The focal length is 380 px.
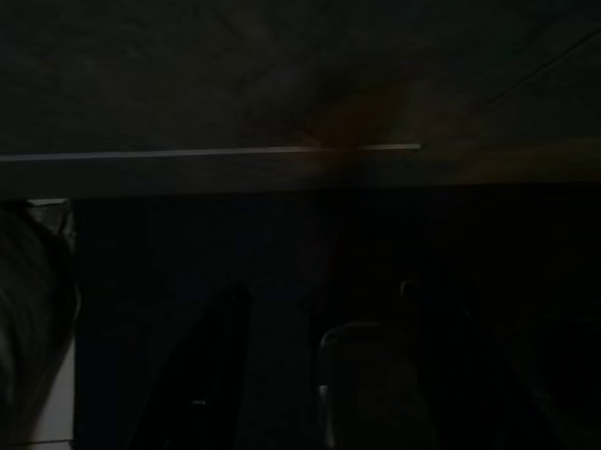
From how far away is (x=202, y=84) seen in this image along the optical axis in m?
0.19

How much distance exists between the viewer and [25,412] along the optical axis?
0.54 m

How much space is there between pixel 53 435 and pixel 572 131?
0.78 m

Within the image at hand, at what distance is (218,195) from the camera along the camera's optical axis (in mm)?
623

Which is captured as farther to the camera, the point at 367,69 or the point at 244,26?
the point at 367,69

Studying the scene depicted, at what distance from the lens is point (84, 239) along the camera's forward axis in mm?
604

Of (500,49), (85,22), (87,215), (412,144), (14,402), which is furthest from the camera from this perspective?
(87,215)

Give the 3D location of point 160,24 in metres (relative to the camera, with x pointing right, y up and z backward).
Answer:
(-0.051, 0.072, -0.136)

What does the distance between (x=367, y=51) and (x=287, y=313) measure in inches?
20.39

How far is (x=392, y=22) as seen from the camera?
0.14m

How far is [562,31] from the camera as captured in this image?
0.492 ft

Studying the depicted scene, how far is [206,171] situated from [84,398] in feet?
1.45

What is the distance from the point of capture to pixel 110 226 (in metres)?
0.61

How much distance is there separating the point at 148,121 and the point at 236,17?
12.8 centimetres

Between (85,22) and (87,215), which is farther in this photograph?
(87,215)

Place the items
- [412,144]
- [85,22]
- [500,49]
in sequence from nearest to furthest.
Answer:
[85,22] < [500,49] < [412,144]

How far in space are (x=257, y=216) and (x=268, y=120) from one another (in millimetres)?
388

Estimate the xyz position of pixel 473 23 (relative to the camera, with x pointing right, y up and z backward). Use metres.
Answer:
(0.065, 0.076, -0.142)

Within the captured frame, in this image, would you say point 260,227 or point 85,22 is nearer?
point 85,22

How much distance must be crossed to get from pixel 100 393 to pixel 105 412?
0.101 feet

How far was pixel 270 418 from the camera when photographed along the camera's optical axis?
0.61 metres

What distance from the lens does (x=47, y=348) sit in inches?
21.16

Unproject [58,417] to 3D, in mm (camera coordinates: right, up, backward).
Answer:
(-378, -301, -587)
